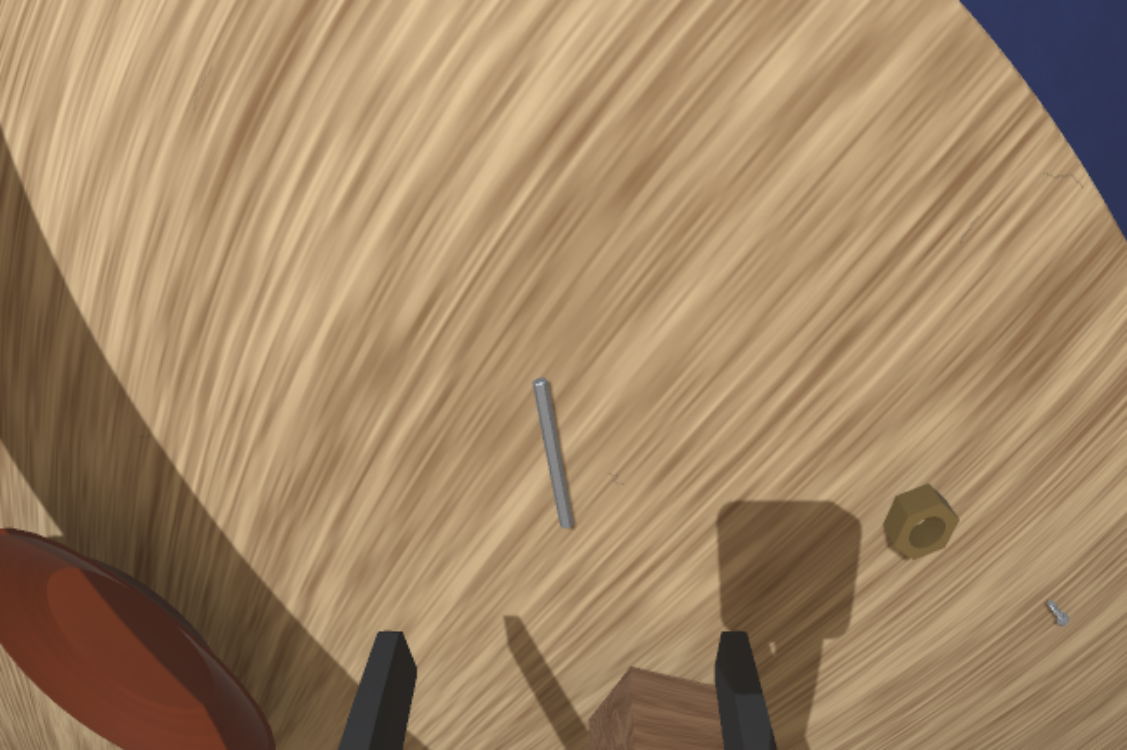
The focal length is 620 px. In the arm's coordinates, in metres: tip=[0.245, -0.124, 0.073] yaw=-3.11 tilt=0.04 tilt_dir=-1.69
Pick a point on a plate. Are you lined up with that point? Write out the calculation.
Plate: pixel (122, 660)
Where the gripper would land: (567, 513)
Gap right in the image ≈ -0.213 m
Gap up in the image ≈ -0.086 m
Image right, in the arm's axes = (cos(yaw), sin(yaw)) = (cos(-3.11), sin(-3.11)) = (-1.000, -0.032)
Image up, in the arm's axes = (-sin(yaw), cos(yaw)) = (0.032, -1.000)
Move = gap right · image right + gap up · image up = -0.213 · (-1.000, -0.032) + (-0.086) · (0.032, -1.000) = (0.210, 0.093) m
New position = tip + move = (0.245, -0.124) + (0.210, 0.093) = (0.455, -0.031) m
Distance to move = √(0.210² + 0.093²) = 0.230 m
Lined up (within 0.02 m)? 0.230 ≥ 0.02, so no
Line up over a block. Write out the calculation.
Block: pixel (655, 745)
Where the gripper would land: (567, 513)
Gap right in the image ≈ 0.025 m
Gap up in the image ≈ -0.075 m
Image right, in the arm's axes = (cos(yaw), sin(yaw)) = (cos(-3.11), sin(-3.11)) = (-1.000, -0.032)
Image up, in the arm's axes = (-sin(yaw), cos(yaw)) = (0.032, -1.000)
Move = gap right · image right + gap up · image up = 0.025 · (-1.000, -0.032) + (-0.075) · (0.032, -1.000) = (-0.027, 0.074) m
New position = tip + move = (0.245, -0.124) + (-0.027, 0.074) = (0.218, -0.050) m
Distance to move = √((-0.027)² + 0.074²) = 0.079 m
Already lined up (within 0.02 m)? 0.079 ≥ 0.02, so no
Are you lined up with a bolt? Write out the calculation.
Bolt: pixel (1059, 614)
Where the gripper would land: (567, 513)
Gap right in the image ≈ 0.197 m
Gap up in the image ≈ -0.062 m
Image right, in the arm's axes = (cos(yaw), sin(yaw)) = (cos(-3.11), sin(-3.11)) = (-1.000, -0.032)
Image up, in the arm's axes = (-sin(yaw), cos(yaw)) = (0.032, -1.000)
Move = gap right · image right + gap up · image up = 0.197 · (-1.000, -0.032) + (-0.062) · (0.032, -1.000) = (-0.199, 0.056) m
New position = tip + move = (0.245, -0.124) + (-0.199, 0.056) = (0.046, -0.068) m
Distance to move = √((-0.199)² + 0.056²) = 0.207 m
Lined up (within 0.02 m)? 0.207 ≥ 0.02, so no
